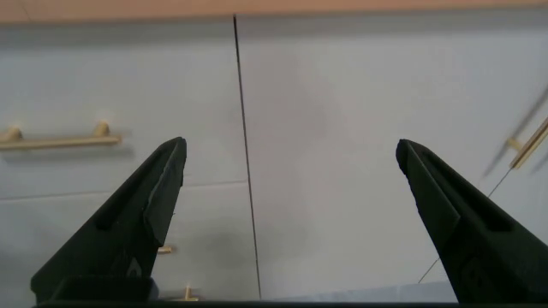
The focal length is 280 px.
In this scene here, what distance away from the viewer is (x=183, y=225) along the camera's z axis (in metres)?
0.486

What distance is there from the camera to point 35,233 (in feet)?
1.476

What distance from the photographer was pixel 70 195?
0.410 metres

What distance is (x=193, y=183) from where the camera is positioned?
431 mm

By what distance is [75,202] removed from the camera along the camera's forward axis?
1.361 ft

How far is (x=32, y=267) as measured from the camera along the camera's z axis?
0.534 metres

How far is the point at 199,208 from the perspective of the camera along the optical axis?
0.461m

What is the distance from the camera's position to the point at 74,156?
1.241 feet
